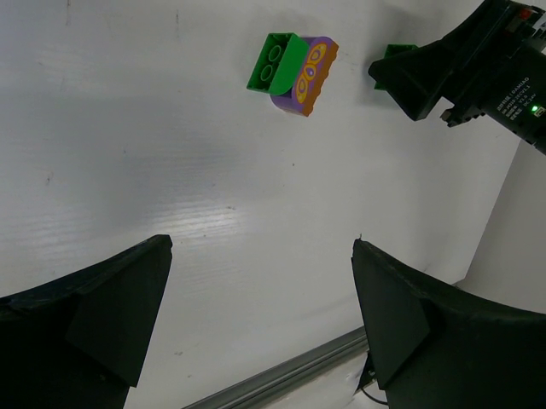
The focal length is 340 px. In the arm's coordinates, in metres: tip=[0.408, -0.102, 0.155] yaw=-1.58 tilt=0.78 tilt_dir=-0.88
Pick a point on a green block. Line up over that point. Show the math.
Green block: pixel (283, 54)
Going straight down, the gripper lands at: (153, 169)
Gap right in the image: about 0.096 m
Gap up in the image: about 0.080 m
Image right, in the arm's axes = (cos(yaw), sin(yaw)) = (cos(-1.58), sin(-1.58)) = (-0.009, -1.000)
Image up, in the arm's axes = (-sin(yaw), cos(yaw)) = (1.000, -0.009)
Move = gap right * image right + gap up * image up = 0.096 * (-0.009, -1.000) + 0.080 * (1.000, -0.009) = (0.079, -0.097) m
Target = tip + move = (0.408, -0.102) + (0.079, -0.097) = (0.487, -0.199) m
Length of the move = sqrt(0.079^2 + (-0.097)^2) = 0.125 m
Lined up before the move (within 0.02 m)? 0.125 >= 0.02, so no
